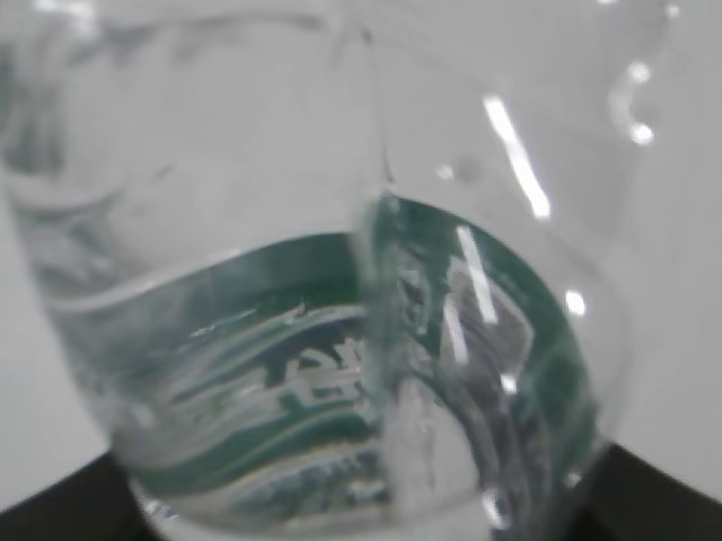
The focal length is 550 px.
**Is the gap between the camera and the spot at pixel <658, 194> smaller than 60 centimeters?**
yes

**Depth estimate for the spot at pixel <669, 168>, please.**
The spot at pixel <669, 168> appears at a camera distance of 26.9 centimeters.

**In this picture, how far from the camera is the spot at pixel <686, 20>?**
In camera coordinates, the spot at pixel <686, 20> has a depth of 28.5 centimeters.

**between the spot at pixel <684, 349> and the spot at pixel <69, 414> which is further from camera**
In this photo, of the spot at pixel <684, 349> and the spot at pixel <69, 414>, the more distant one is the spot at pixel <69, 414>.

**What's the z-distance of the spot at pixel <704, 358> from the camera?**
The spot at pixel <704, 358> has a depth from the camera of 24.5 centimeters.

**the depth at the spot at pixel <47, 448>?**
Judging by eye, the spot at pixel <47, 448> is 26.9 centimeters from the camera.

